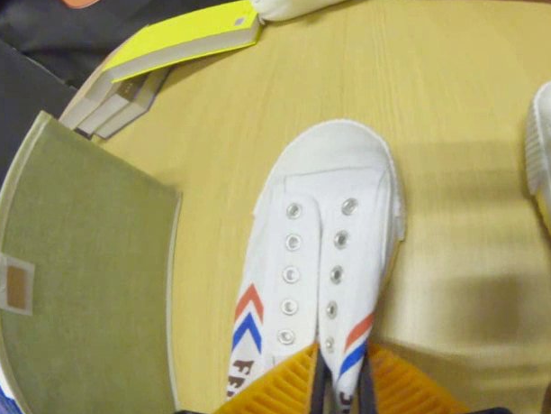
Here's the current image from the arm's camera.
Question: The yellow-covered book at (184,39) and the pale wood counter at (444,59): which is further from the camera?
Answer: The yellow-covered book.

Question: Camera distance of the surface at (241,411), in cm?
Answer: Approx. 7.5 cm.

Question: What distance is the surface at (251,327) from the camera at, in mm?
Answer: Approx. 138 mm.

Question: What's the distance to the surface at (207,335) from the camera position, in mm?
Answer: Approx. 211 mm.

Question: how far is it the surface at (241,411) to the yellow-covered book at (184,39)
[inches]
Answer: Approx. 18.5 in.

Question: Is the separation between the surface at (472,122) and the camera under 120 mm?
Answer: No.

